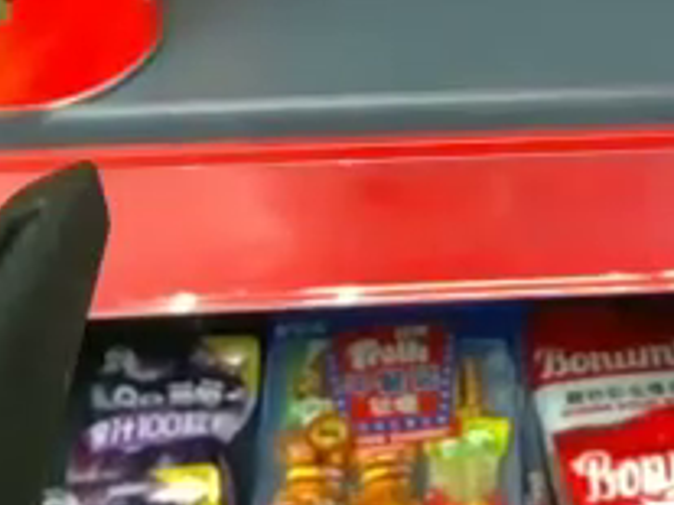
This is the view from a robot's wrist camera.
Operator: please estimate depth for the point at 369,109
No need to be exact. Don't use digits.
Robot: Ten inches.
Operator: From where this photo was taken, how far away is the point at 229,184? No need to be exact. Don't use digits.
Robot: Ten inches.
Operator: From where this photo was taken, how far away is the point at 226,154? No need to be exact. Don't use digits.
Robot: Ten inches.
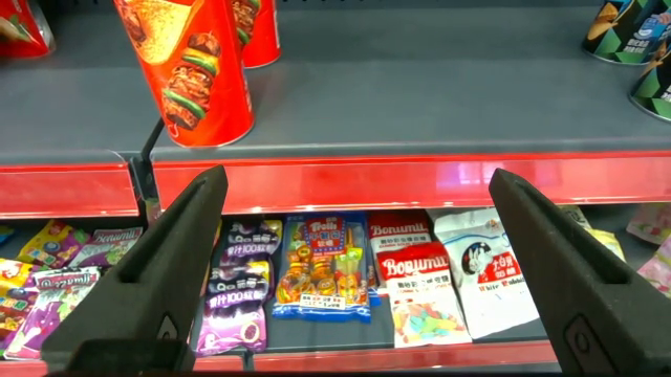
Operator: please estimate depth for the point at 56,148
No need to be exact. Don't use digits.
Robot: Ten inches.
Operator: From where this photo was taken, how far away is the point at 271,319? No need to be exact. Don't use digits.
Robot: Twenty-three inches.
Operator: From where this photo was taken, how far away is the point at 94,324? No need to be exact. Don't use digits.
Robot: Three inches.
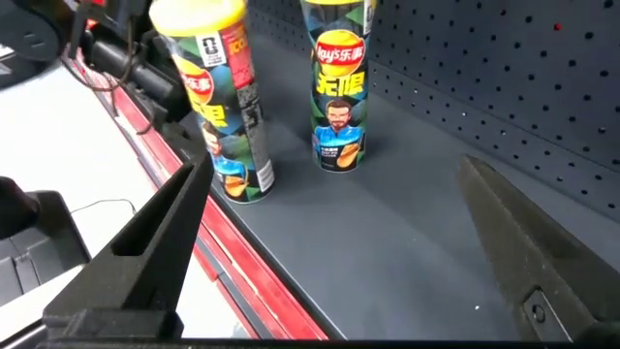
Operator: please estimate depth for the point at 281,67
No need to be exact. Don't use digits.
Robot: Twenty-two inches.
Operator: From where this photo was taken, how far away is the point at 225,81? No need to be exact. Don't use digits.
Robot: Nine inches.
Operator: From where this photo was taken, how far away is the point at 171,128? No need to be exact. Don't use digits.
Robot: Sixteen inches.
